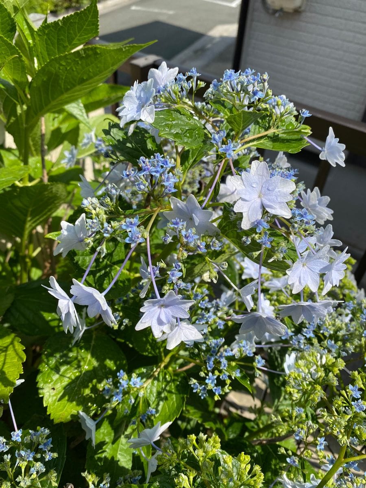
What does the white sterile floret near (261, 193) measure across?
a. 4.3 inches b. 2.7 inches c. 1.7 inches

c

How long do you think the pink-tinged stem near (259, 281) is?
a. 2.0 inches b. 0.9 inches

a

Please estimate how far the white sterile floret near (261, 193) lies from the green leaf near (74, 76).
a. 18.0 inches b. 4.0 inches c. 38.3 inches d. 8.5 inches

d

